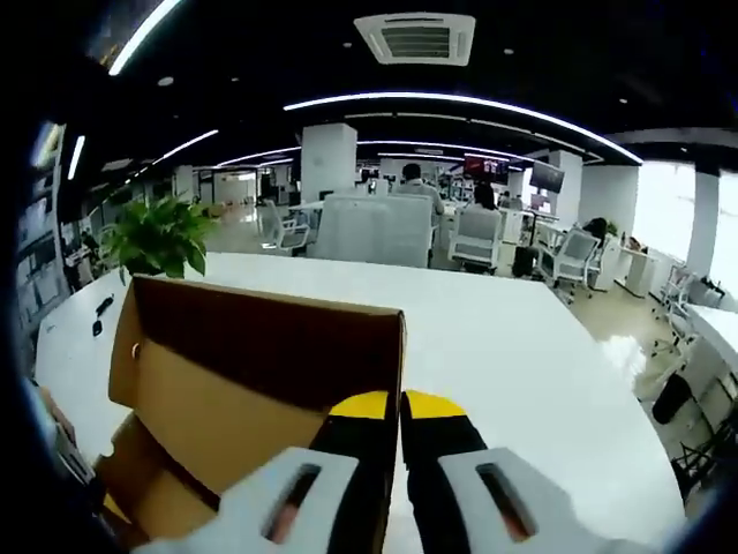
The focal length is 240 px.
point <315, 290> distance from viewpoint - 0.7 metres
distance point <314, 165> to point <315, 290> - 5.1 metres
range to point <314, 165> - 4.8 metres
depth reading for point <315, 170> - 4.9 metres
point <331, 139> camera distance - 4.7 metres
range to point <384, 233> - 0.9 metres
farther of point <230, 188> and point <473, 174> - point <230, 188>
